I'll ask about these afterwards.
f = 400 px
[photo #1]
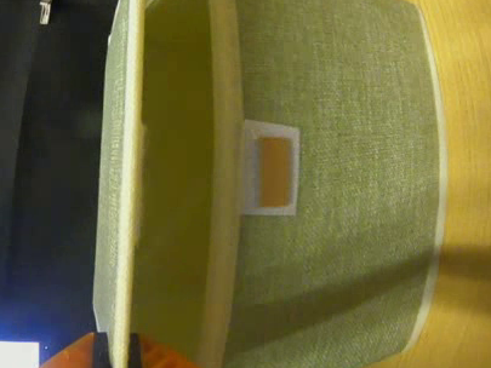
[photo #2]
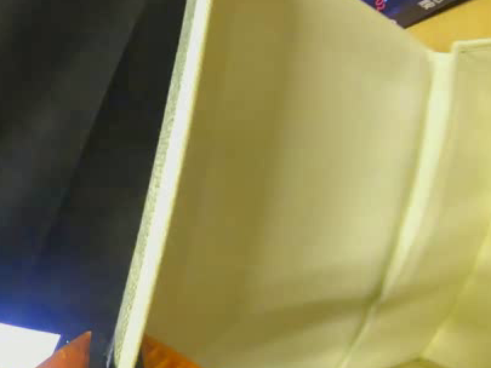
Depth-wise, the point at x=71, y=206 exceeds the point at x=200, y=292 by 0.622 metres.
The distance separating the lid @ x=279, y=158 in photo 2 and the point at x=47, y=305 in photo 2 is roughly 0.839 metres.
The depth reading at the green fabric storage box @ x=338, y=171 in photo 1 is 0.197 metres.
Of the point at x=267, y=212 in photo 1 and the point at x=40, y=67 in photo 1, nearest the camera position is the point at x=267, y=212 in photo 1.
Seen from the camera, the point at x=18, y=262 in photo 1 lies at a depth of 0.877 metres.
